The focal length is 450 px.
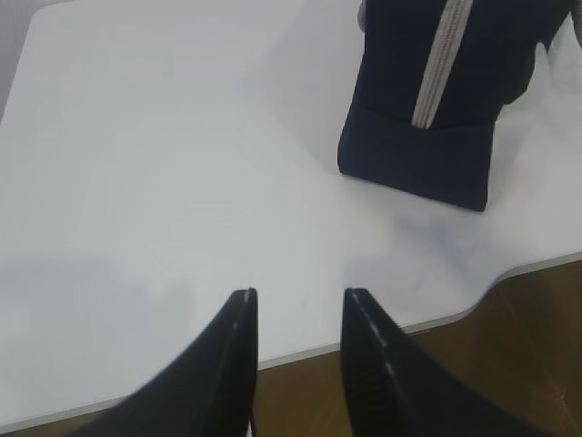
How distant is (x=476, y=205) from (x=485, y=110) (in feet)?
0.320

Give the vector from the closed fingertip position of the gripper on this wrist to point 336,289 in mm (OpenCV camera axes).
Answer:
(35, 36, 250)

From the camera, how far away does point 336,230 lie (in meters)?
0.403

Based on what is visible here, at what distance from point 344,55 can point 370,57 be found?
0.772 ft

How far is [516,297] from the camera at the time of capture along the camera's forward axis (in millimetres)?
381

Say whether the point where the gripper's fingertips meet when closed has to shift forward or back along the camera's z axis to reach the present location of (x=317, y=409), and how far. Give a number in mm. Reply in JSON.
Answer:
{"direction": "forward", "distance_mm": 219}

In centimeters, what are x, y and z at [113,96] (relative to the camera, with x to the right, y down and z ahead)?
(-21.4, -12.9, 54.4)

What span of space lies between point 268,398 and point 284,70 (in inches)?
14.65

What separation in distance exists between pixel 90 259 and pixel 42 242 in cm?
5.6

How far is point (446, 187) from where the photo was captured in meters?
0.388

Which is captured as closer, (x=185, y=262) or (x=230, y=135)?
(x=185, y=262)

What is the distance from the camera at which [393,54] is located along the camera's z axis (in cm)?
32.7

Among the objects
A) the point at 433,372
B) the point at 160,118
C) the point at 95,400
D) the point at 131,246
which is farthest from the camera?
the point at 160,118

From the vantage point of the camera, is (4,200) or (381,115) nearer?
(381,115)

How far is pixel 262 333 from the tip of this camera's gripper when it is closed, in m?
0.245

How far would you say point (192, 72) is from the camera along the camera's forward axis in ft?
1.838

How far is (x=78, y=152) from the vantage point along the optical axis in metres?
0.491

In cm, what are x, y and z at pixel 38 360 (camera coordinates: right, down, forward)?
(-19.9, 12.3, 35.6)

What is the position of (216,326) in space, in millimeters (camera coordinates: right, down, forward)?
(-16, 26, 95)

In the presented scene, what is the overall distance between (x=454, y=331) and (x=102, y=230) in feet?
1.070

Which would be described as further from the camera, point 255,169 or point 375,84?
point 255,169

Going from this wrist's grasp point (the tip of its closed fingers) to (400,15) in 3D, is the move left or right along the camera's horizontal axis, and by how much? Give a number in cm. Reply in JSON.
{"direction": "right", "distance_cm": 7.2}

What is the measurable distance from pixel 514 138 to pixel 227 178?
0.948ft

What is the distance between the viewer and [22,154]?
49.7 cm

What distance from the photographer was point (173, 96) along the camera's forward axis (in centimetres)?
53.6

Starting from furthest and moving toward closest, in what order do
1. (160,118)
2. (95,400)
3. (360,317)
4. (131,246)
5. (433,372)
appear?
1. (160,118)
2. (131,246)
3. (95,400)
4. (360,317)
5. (433,372)

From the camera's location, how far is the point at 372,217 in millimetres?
409
